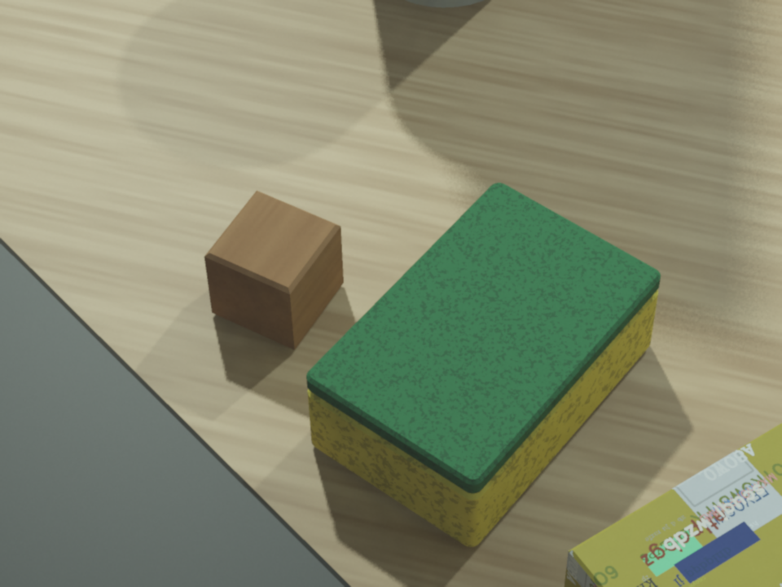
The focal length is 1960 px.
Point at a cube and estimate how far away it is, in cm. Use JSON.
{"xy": [274, 269], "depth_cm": 54.0}
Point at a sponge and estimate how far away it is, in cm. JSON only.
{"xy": [482, 361], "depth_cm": 51.4}
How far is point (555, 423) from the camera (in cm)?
51.8
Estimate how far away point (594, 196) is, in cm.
59.2
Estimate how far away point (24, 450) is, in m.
0.523
